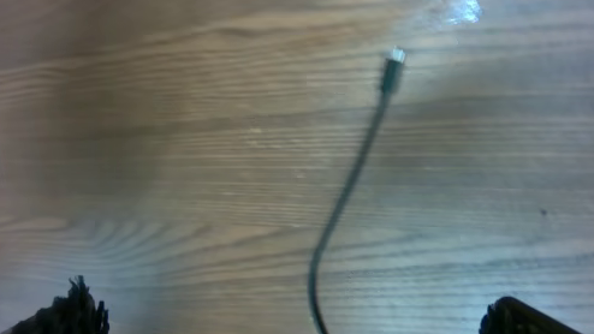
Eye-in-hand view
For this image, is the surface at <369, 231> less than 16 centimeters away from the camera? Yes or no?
no

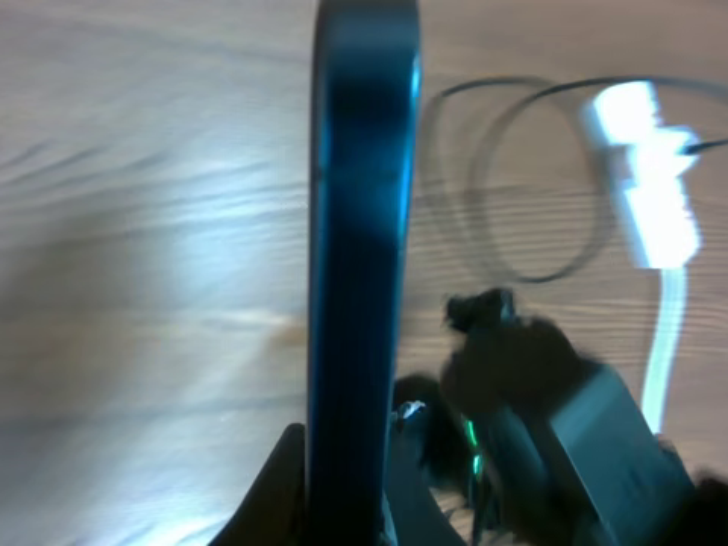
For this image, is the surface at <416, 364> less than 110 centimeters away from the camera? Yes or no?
yes

